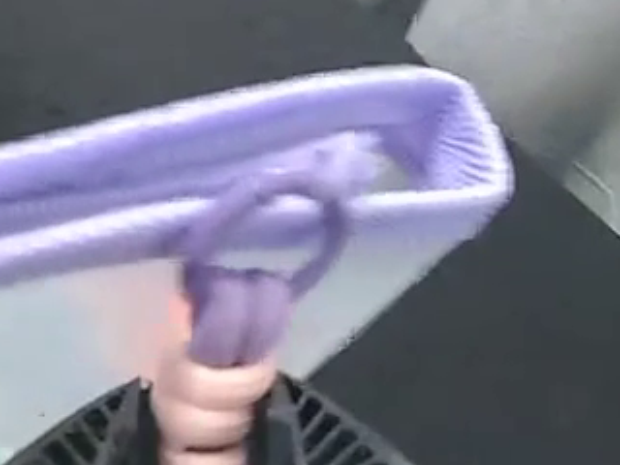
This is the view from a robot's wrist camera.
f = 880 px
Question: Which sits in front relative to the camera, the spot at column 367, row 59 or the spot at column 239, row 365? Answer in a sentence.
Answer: Out of the spot at column 367, row 59 and the spot at column 239, row 365, closest to the camera is the spot at column 239, row 365.

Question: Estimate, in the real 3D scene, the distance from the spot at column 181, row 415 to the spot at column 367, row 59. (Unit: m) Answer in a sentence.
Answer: The distance separating the spot at column 181, row 415 and the spot at column 367, row 59 is roughly 0.398 meters.

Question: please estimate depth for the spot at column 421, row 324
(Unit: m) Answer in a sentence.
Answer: The camera sees the spot at column 421, row 324 at a depth of 0.387 meters.

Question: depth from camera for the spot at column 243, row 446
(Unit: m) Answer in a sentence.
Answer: The distance from the camera to the spot at column 243, row 446 comes out to 0.125 meters.

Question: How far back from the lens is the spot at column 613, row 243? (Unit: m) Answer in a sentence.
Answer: As far as I can tell, the spot at column 613, row 243 is 0.456 meters from the camera.

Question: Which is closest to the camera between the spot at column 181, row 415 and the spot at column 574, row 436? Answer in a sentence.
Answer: Checking the spot at column 181, row 415 against the spot at column 574, row 436, the one with less depth is the spot at column 181, row 415.

